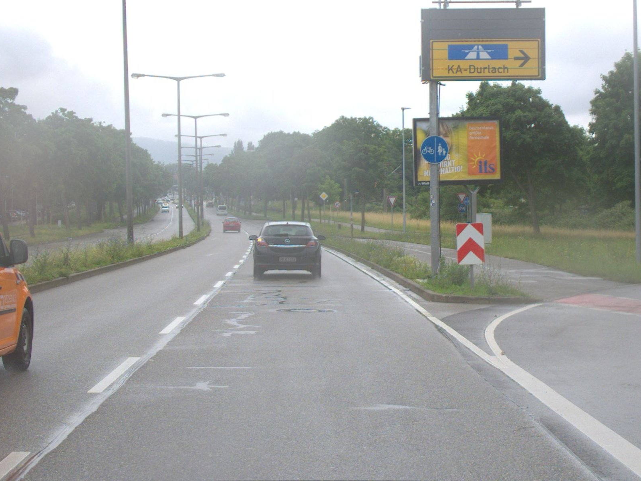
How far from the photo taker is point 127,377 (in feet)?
42.8

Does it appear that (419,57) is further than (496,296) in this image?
Yes

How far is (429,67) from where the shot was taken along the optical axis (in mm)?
28758

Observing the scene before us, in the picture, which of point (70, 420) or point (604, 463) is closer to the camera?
point (604, 463)

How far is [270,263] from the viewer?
108 ft

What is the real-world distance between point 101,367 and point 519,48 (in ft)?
55.7

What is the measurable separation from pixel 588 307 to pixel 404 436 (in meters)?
15.4

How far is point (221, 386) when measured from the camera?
40.2 feet

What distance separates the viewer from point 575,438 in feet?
31.7

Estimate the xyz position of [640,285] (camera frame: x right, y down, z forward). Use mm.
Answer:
(7409, 1044, 31787)

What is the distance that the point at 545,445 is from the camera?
939cm

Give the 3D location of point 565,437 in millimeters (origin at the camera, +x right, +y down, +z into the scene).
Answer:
(1719, 1374, 9626)

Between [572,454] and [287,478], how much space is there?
80.2 inches

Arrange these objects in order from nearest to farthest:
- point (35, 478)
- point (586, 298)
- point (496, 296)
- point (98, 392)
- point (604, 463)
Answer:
1. point (35, 478)
2. point (604, 463)
3. point (98, 392)
4. point (496, 296)
5. point (586, 298)

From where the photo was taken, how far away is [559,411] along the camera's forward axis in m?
10.9

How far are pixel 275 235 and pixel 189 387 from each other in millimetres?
21021

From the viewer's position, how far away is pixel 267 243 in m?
33.2

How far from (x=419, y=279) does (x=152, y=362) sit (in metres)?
17.0

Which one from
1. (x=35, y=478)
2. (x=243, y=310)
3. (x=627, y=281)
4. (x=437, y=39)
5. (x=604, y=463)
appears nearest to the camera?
(x=35, y=478)

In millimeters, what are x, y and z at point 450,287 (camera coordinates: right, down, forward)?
(2425, 878, 25694)

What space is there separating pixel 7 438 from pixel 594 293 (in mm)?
20200

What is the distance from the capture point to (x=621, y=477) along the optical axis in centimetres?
810

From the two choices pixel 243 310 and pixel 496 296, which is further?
pixel 496 296
